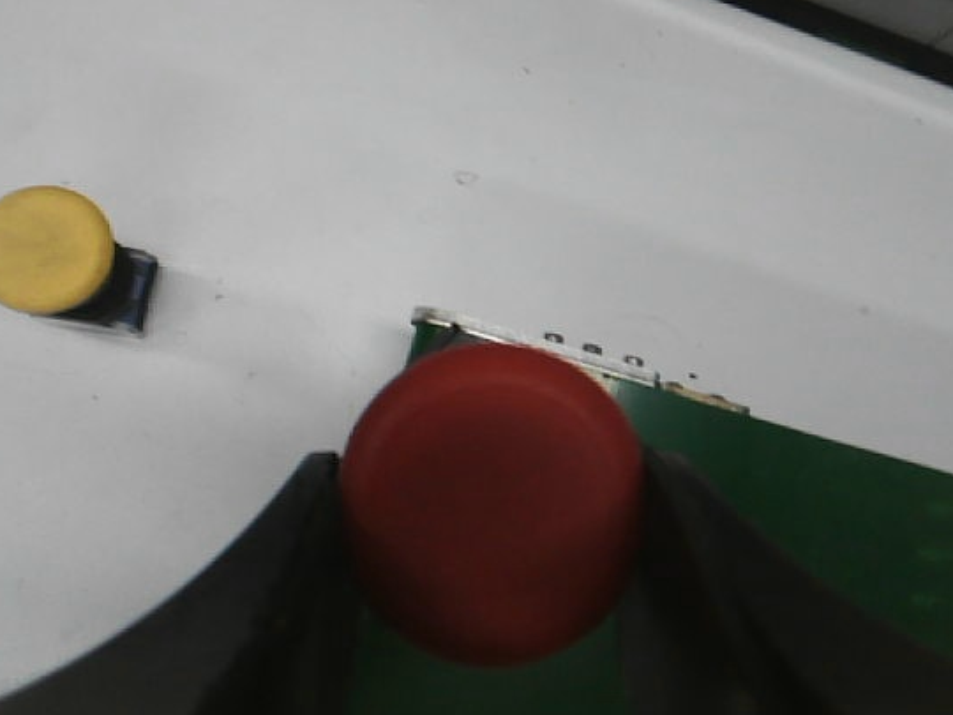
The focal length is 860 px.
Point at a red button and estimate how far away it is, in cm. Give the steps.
Position in the image: (489, 479)
Edge pixels: (491, 345), (491, 664)
Size in the image = 664 - 345 = 319 px
True size: about 4.0 cm
Depth = focal length * true size / size in the image = 860 * 4.0 / 319 = 10.8 cm
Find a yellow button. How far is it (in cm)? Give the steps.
Position in the image: (43, 253)
Edge pixels: (43, 186), (43, 313)
Size in the image = 313 - 186 = 127 px
True size: about 3.8 cm
Depth = focal length * true size / size in the image = 860 * 3.8 / 127 = 25.7 cm
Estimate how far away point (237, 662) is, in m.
0.070
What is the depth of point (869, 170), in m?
0.386
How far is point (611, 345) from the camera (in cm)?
35.3
